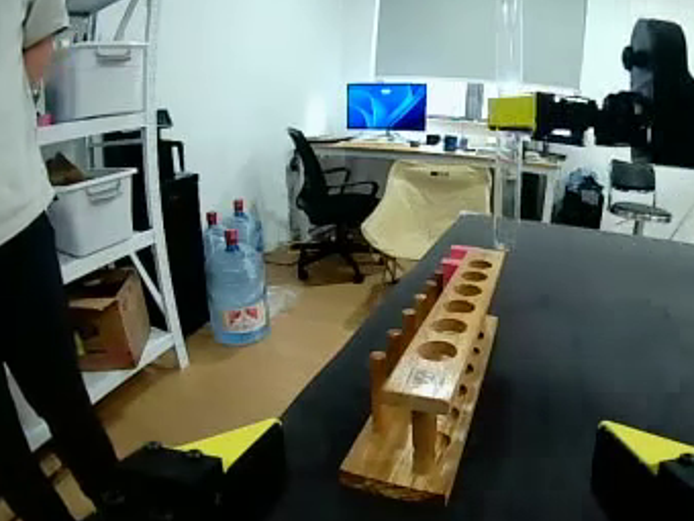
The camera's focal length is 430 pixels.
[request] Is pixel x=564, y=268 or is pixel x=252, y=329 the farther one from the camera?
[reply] pixel x=252, y=329
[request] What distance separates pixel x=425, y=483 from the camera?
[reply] 23 centimetres
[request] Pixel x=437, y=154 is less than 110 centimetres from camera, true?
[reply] no
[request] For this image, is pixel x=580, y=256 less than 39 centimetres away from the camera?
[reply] no
